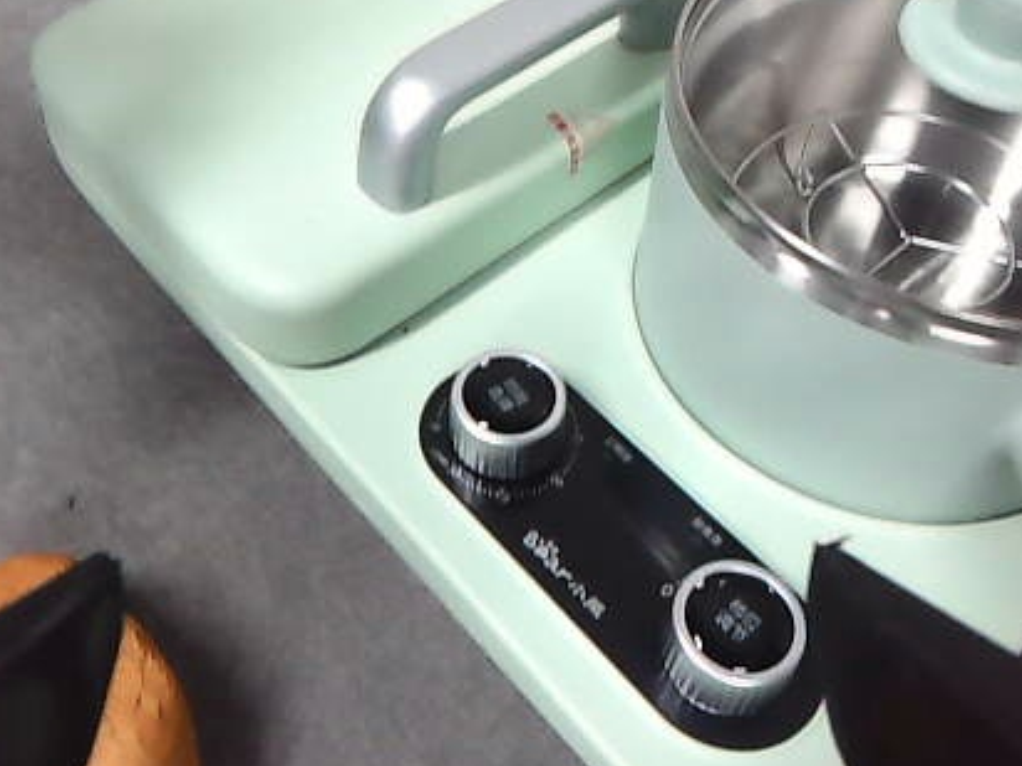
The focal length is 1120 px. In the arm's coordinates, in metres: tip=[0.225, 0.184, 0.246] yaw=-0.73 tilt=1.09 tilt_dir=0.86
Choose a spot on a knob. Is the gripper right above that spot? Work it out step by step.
Knob: pixel (737, 630)
Where the gripper would land: below the picture
Gap right in the picture ≈ 0.064 m
Gap up in the picture ≈ 0.067 m
Picture right, in the arm's axes = (cos(yaw), sin(yaw)) = (cos(-0.73), sin(-0.73)) = (0.745, -0.667)
Picture up, in the arm's axes = (-sin(yaw), cos(yaw)) = (0.667, 0.745)
Move = gap right × picture right + gap up × picture up = 0.064 × (0.745, -0.667) + 0.067 × (0.667, 0.745) = (0.092, 0.007) m
Target = tip + move = (0.225, 0.184) + (0.092, 0.007) = (0.317, 0.191) m
Distance to move = √(0.092² + 0.007²) = 0.092 m
Lined up (within 0.02 m)? 0.092 ≥ 0.02, so no
